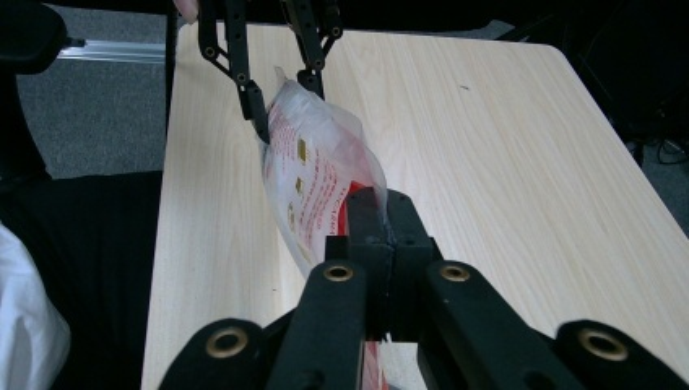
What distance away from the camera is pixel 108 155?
3.436 ft

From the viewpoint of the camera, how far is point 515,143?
1.499ft

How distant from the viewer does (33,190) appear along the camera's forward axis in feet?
1.272

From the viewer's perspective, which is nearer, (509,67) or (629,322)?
(629,322)

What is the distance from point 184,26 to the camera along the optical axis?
0.456 meters

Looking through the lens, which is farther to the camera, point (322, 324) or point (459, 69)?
point (459, 69)

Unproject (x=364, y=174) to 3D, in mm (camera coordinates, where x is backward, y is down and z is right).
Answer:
(-122, -7, 8)

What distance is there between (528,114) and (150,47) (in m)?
1.289

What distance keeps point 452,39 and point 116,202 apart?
518mm

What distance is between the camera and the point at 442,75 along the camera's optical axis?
19.62 inches

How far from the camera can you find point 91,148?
3.435 ft

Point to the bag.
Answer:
[317, 174]

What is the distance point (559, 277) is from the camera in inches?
14.53

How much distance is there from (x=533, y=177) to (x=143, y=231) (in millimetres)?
465

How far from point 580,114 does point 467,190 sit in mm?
258

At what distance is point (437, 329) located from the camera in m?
0.072

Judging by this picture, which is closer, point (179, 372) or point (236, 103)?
point (179, 372)

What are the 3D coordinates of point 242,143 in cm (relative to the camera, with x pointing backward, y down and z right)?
(-38.2, -5.7, -10.8)
